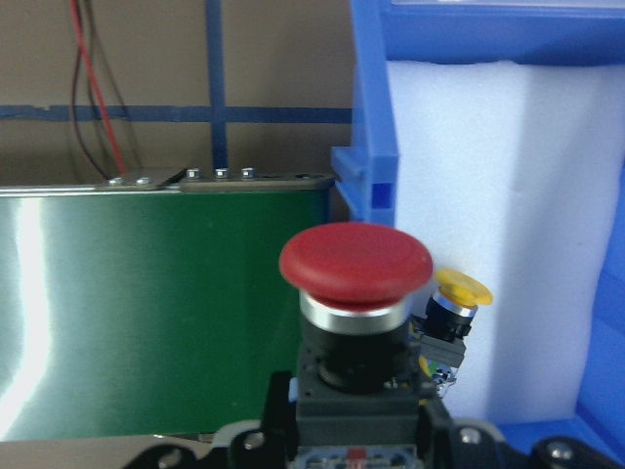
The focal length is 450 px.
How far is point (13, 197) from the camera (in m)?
0.234
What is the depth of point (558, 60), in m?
0.274
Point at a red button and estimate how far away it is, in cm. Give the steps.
Pixel: (356, 266)
Endpoints: (281, 257), (431, 274)
Size in pixels = sqrt((431 - 281)**2 + (274 - 257)**2) = 151 px
True size ~ 4.5 cm
Distance = focal length * true size / size in pixels = 450 * 4.5 / 151 = 13.4 cm
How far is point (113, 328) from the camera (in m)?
0.257
